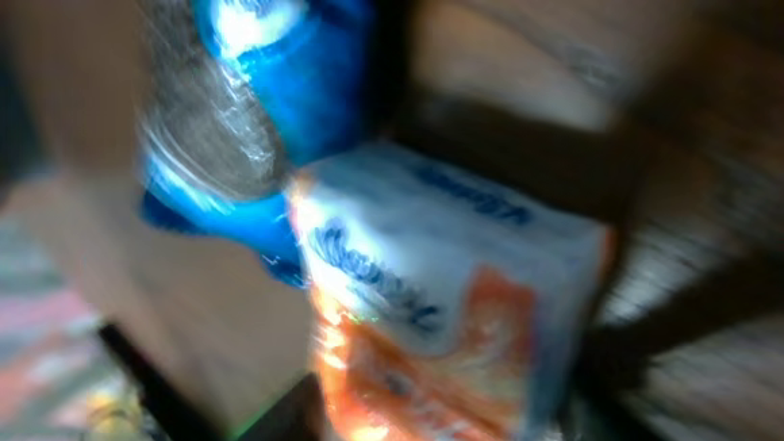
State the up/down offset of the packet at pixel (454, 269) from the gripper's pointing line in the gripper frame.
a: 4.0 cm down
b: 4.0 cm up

b

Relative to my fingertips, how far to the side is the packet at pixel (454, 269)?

0.4 cm right

